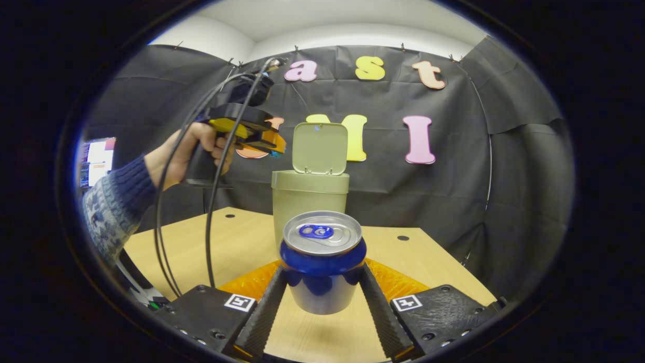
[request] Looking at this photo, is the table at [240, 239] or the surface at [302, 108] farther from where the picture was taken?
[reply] surface at [302, 108]
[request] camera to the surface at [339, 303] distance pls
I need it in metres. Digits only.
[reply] 0.11
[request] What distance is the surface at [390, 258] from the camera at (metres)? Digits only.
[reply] 0.48
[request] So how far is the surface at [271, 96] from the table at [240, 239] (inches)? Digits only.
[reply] 39
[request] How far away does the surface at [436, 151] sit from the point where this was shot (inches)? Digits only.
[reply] 28
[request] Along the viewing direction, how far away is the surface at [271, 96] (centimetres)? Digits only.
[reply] 95
